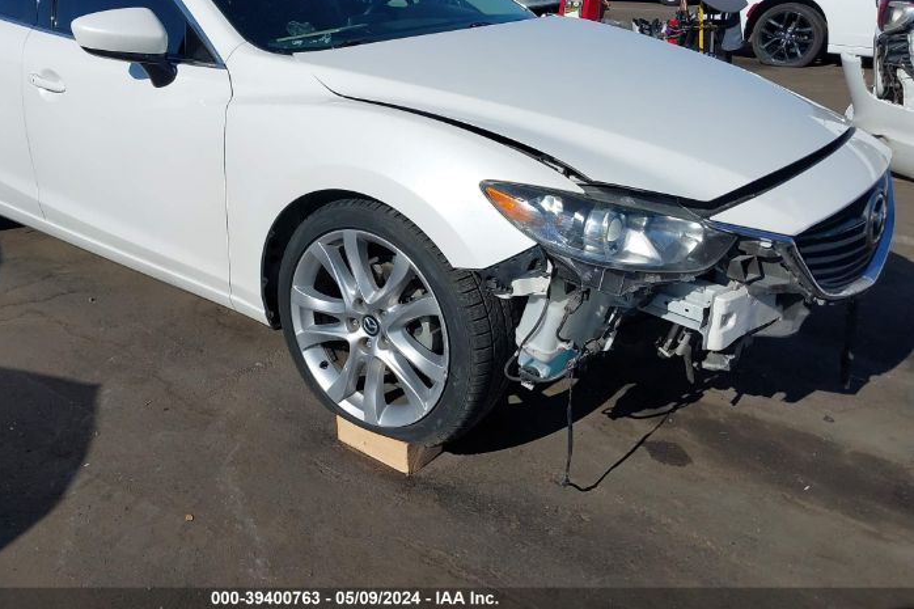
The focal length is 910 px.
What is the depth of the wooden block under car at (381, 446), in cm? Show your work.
Endpoints: (335, 421), (440, 452)
True size ≈ 35.0 cm
Apparent size = √((440 - 335)² + (452 - 421)²) = 109 px
Distance from the camera = focal length × true size / apparent size = 910 × 35.0 / 109 = 292.2 cm
